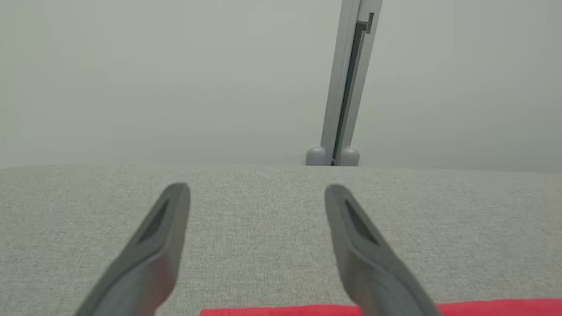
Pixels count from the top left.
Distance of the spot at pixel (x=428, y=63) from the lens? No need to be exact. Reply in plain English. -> Along the camera's viewing axis, the spot at pixel (x=428, y=63) is 0.67 meters out.
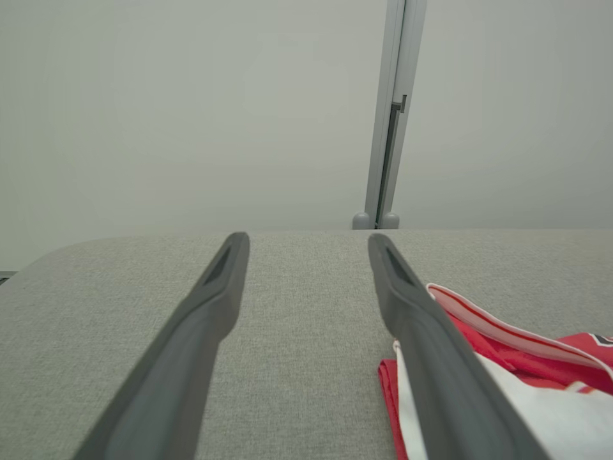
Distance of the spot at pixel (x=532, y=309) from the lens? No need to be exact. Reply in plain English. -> Along the camera's viewing axis, the spot at pixel (x=532, y=309) is 0.27 meters out.
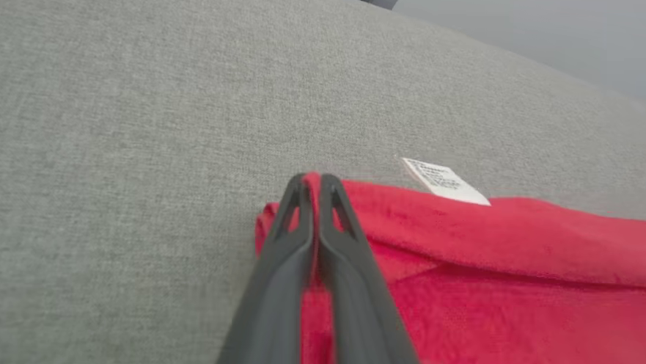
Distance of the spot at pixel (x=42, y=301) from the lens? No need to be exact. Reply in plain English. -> Along the camera's viewing axis, the spot at pixel (x=42, y=301) is 0.12 meters out.
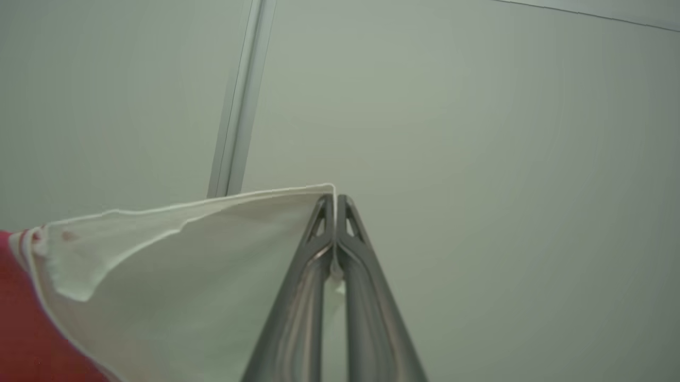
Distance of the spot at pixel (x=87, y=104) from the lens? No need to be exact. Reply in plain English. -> Along the camera's viewing axis, the spot at pixel (x=87, y=104) is 0.56 meters out.
